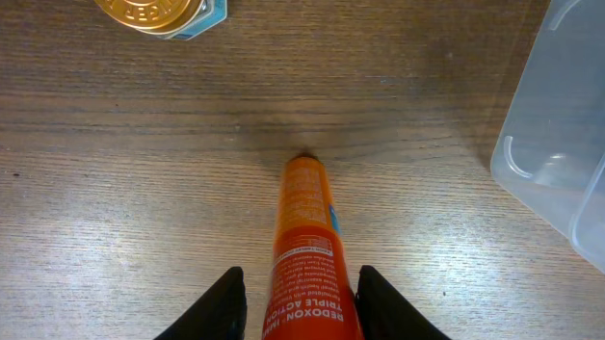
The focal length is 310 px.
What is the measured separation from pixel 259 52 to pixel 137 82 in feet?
0.22

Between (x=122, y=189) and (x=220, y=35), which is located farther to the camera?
(x=122, y=189)

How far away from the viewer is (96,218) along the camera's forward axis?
0.19 meters

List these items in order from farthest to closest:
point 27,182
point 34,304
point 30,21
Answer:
point 34,304, point 27,182, point 30,21

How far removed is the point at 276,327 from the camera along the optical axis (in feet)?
0.24

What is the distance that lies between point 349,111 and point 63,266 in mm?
213

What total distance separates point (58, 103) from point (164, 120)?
0.188ft

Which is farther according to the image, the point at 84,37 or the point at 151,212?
the point at 151,212

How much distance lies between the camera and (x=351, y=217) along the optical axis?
195mm

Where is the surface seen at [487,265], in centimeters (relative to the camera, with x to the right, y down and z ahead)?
(12.5, 6.4, 20.8)

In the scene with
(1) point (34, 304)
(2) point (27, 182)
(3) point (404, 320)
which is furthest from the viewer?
(1) point (34, 304)

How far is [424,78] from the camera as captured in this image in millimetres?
169

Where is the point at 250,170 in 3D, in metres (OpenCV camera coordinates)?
(-0.030, 0.000, 0.184)

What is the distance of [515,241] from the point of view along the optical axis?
7.92 inches

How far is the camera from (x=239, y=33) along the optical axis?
0.525 feet

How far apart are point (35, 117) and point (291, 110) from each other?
0.14 meters

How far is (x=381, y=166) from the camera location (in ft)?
0.60

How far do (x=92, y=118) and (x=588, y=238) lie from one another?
0.756ft

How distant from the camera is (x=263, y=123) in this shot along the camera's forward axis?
0.577 feet

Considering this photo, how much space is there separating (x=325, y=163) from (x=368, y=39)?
0.07m

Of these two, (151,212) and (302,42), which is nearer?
(302,42)

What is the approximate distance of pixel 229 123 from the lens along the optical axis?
17.5 centimetres

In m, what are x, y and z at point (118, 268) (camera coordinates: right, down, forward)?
(-0.124, 0.066, 0.208)
